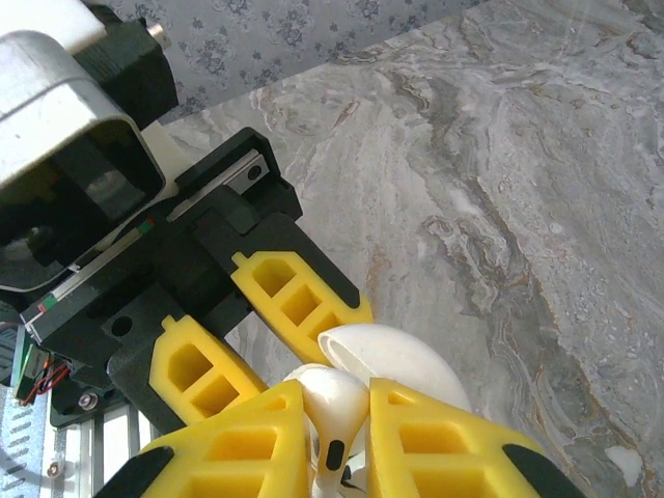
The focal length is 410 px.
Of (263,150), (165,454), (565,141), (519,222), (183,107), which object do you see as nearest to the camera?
(165,454)

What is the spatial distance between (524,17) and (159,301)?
59.8 cm

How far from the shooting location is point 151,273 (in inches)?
5.06

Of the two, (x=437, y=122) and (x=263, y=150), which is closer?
(x=263, y=150)

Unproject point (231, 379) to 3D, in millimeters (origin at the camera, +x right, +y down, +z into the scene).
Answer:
(-28, 36, 112)

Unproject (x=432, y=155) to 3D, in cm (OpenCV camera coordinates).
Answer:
(10.2, -9.8, 41.9)

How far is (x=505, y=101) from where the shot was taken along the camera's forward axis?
0.444 meters

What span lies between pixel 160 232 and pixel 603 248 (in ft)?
1.119

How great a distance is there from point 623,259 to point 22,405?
1.609ft

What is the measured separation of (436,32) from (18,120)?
578 millimetres

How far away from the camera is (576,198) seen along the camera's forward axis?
359 millimetres

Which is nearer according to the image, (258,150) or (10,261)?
(10,261)

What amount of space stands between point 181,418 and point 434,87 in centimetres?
46.9

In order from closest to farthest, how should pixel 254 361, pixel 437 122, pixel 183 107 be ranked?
pixel 254 361
pixel 437 122
pixel 183 107

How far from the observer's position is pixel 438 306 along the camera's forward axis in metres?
0.328

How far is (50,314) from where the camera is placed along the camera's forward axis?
0.382ft

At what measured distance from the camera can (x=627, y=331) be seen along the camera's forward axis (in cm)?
29.1

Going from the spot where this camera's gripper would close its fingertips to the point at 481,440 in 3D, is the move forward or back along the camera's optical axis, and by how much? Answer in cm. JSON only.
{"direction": "back", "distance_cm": 2.9}

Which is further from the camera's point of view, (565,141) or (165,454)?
(565,141)

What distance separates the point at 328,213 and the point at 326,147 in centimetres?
9.4

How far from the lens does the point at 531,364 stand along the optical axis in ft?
0.952

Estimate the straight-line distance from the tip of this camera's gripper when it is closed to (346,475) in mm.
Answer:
18

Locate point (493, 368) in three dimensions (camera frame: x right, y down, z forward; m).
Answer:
(0.117, 0.087, 0.294)

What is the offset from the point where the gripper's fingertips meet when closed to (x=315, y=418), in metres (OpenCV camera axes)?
(-0.005, -0.001, -0.011)

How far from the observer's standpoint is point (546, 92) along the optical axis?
0.440 meters

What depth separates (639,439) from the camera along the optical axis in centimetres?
25.4

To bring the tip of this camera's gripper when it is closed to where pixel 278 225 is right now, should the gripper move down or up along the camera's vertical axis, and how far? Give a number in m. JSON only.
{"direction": "up", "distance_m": 0.043}
